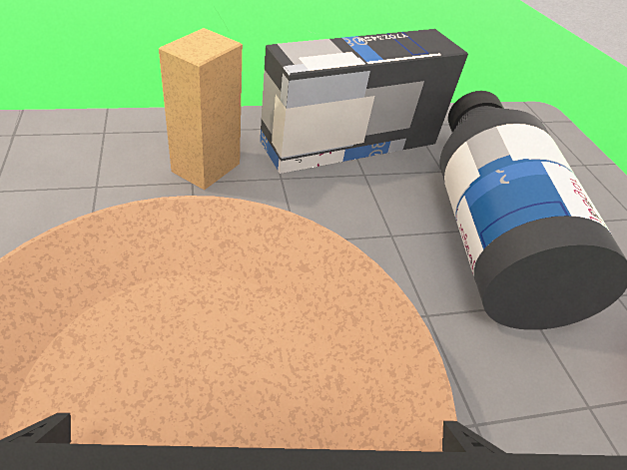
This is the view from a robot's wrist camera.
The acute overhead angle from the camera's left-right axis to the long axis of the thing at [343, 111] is 25 degrees.
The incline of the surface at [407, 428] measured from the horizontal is 32 degrees.
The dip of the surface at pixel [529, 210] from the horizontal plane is 31 degrees.
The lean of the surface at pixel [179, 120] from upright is 0 degrees.
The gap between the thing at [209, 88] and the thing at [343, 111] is 0.018 meters.
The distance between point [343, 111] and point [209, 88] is 0.075 meters.
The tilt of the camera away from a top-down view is 45 degrees.
